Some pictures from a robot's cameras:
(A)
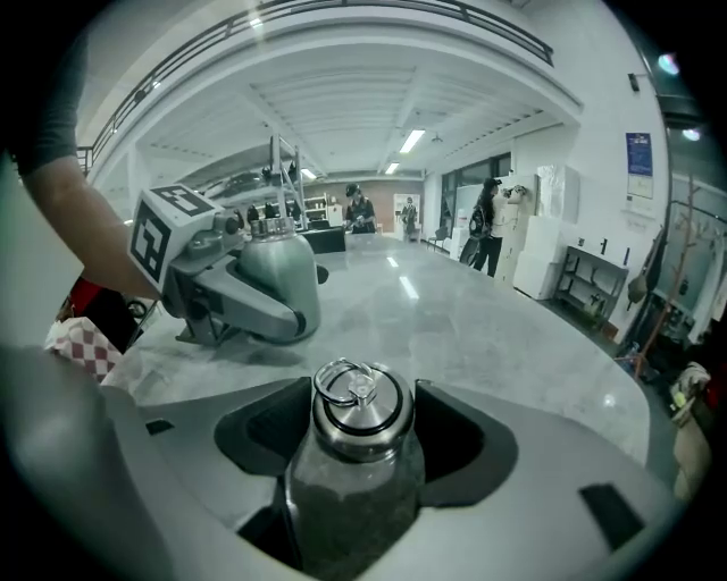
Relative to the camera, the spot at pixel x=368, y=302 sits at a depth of 0.23 m.
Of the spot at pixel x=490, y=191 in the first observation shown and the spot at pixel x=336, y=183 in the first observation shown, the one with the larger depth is the spot at pixel x=336, y=183 in the first observation shown.
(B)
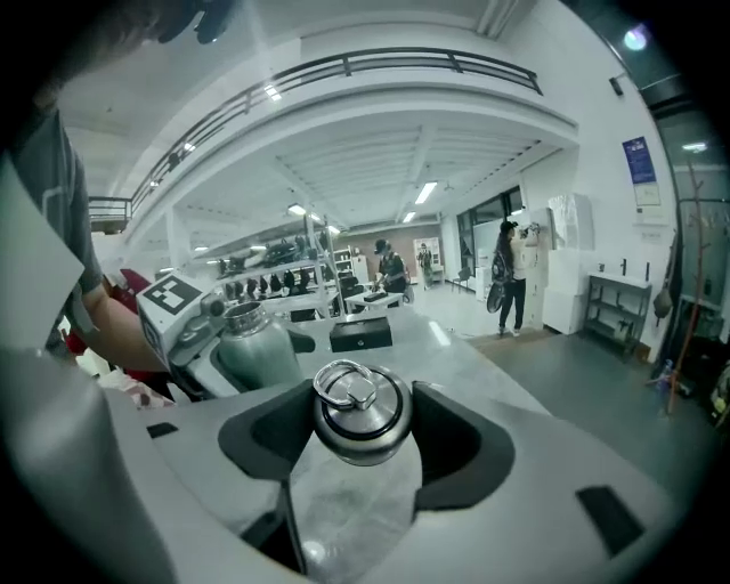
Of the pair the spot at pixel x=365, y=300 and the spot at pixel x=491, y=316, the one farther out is the spot at pixel x=491, y=316.
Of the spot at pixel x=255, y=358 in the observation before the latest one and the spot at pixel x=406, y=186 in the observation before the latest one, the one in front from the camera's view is the spot at pixel x=255, y=358 in the observation before the latest one.
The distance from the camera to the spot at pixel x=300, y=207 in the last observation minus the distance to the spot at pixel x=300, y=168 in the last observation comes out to 0.77 m.
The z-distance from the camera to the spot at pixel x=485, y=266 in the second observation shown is 3.79 m.
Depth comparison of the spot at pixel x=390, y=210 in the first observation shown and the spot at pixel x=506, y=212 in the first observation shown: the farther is the spot at pixel x=390, y=210 in the first observation shown.
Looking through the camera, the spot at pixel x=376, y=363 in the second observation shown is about 0.58 m away.
